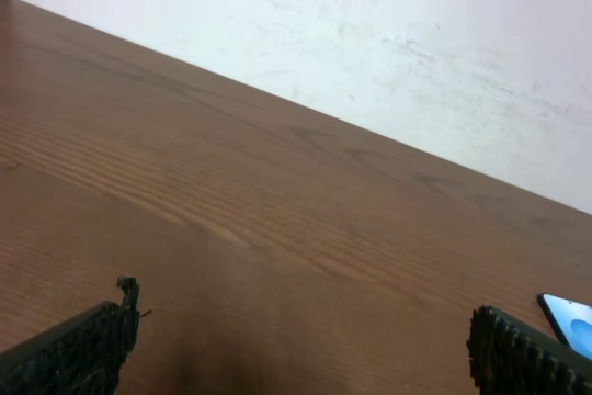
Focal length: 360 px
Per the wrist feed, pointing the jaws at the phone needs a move down.
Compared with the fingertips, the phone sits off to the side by 11.3 inches to the right.
